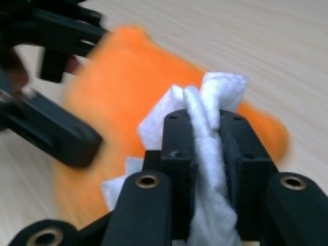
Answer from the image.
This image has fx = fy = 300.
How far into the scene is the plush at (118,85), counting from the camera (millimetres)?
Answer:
139
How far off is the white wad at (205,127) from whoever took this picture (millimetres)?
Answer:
97
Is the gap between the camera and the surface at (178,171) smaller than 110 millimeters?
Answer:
Yes.
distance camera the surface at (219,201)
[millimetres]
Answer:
79
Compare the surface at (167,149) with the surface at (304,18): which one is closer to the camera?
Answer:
surface at (167,149)
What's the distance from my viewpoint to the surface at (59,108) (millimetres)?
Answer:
135
